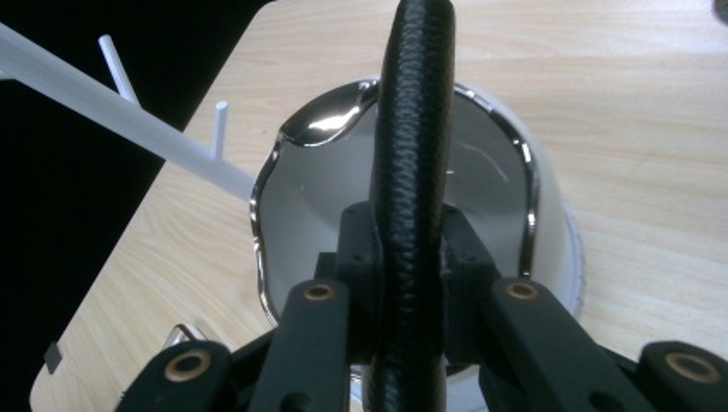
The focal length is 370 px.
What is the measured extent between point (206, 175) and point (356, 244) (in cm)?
21.5

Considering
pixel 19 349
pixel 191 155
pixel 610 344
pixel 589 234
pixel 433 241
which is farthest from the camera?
pixel 19 349

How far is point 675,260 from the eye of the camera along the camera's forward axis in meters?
0.170

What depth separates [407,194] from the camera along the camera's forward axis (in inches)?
3.41

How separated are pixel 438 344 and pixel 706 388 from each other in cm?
4.5

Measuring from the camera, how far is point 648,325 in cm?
16.6

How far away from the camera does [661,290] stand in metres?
0.168

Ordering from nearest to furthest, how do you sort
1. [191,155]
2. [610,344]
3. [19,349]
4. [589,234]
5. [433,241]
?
[433,241] → [610,344] → [589,234] → [191,155] → [19,349]

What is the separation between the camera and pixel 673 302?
0.164 metres

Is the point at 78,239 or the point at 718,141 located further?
the point at 78,239

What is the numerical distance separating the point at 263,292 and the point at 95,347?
359mm

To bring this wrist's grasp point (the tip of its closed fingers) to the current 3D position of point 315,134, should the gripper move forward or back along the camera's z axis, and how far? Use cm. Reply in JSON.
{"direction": "forward", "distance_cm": 3.7}

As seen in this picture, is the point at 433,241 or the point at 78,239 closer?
the point at 433,241

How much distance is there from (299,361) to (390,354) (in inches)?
1.31

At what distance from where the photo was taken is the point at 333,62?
0.383m

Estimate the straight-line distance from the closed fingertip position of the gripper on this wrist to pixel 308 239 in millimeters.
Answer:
89

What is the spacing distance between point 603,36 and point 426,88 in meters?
0.213

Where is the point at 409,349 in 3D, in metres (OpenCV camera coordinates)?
(0.010, 0.031, 0.081)

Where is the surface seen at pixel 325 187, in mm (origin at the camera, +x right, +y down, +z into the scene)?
(-19, -9, 183)

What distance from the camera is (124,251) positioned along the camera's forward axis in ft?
1.510

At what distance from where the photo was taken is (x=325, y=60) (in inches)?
15.49

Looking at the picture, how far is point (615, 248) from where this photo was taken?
7.25 inches

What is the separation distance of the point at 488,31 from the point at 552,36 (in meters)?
0.050

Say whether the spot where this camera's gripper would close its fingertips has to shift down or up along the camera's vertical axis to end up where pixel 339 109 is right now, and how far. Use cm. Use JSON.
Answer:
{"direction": "up", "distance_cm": 4.5}

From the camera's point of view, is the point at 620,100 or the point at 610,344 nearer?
the point at 610,344

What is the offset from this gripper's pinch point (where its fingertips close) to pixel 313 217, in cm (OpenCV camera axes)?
(-3.4, -0.1, 7.9)

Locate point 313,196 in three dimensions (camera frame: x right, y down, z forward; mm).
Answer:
(-25, -4, 186)
